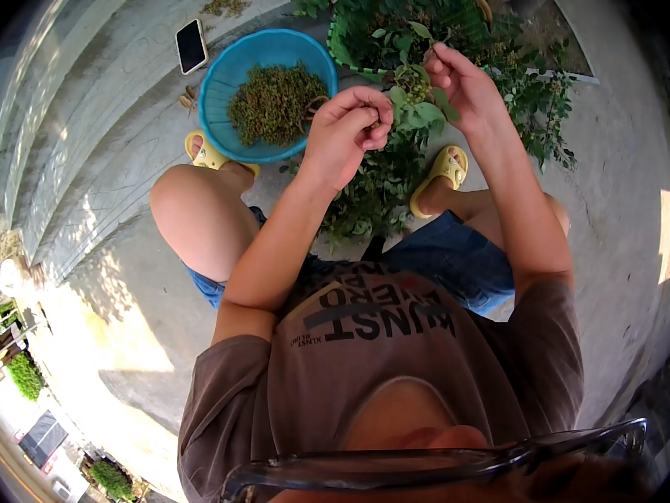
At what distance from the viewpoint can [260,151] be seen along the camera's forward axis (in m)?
0.605

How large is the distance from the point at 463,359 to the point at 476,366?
0.016m

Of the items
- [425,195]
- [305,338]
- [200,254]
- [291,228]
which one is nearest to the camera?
[305,338]

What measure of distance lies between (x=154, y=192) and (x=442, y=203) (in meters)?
0.639

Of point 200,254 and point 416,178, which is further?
point 416,178

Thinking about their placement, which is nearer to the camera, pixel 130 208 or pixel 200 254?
pixel 200 254

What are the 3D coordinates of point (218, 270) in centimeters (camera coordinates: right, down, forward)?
(-17.4, 2.8, 36.0)

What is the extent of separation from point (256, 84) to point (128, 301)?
1.346m

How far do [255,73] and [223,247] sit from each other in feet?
1.714

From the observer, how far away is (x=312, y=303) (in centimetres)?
30.4

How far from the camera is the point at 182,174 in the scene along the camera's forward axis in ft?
0.977

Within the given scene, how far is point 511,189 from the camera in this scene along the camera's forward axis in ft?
0.764

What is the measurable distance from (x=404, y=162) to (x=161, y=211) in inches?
25.03

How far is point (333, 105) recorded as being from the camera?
0.765ft

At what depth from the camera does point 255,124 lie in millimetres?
589

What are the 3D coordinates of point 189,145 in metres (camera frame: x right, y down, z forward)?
(-0.412, -0.305, 0.605)

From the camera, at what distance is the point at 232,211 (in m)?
0.360

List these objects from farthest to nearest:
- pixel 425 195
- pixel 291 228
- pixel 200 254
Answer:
pixel 425 195, pixel 200 254, pixel 291 228

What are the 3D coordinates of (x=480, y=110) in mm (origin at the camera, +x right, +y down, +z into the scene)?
(151, -148, 209)

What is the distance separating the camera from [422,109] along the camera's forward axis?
251 mm

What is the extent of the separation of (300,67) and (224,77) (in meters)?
0.203

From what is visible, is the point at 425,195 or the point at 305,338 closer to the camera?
the point at 305,338

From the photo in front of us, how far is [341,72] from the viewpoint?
1.738 ft
